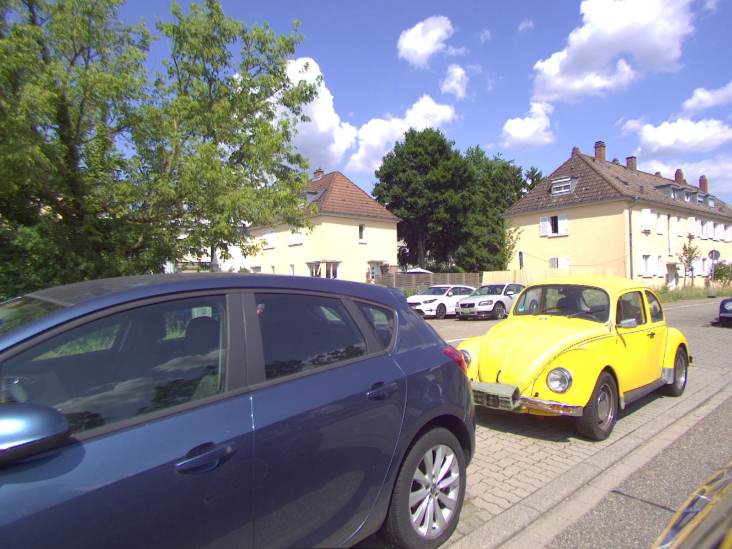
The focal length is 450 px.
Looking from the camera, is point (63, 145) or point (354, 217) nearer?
point (63, 145)

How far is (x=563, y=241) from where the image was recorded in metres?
32.7

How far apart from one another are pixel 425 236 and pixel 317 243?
12636mm

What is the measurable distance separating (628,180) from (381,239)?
58.6ft

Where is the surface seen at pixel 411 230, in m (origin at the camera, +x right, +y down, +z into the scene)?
(3.87, -3.59, 38.89)

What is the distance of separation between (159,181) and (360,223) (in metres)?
26.3

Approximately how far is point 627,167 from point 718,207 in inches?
424

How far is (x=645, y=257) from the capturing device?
100 feet

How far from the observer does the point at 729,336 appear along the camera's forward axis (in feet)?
36.1

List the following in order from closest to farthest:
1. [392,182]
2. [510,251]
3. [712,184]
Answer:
[510,251], [392,182], [712,184]

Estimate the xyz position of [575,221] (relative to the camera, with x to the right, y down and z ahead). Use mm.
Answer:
(14392, -3500, 32064)

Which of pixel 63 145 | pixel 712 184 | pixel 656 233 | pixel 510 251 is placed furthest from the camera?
pixel 712 184

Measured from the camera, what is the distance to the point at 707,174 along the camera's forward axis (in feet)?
155

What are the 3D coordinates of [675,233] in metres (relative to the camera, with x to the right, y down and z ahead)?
(22.07, -2.87, 33.71)

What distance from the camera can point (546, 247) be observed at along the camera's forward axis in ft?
111

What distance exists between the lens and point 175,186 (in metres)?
9.75

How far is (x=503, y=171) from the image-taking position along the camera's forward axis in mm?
54447

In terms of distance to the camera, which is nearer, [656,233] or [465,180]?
[656,233]

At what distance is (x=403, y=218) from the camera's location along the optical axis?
3797cm

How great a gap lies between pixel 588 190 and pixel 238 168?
92.6 feet

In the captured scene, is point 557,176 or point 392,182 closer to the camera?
point 557,176

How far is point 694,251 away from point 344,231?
76.1 feet

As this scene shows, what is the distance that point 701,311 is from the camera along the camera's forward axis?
687 inches
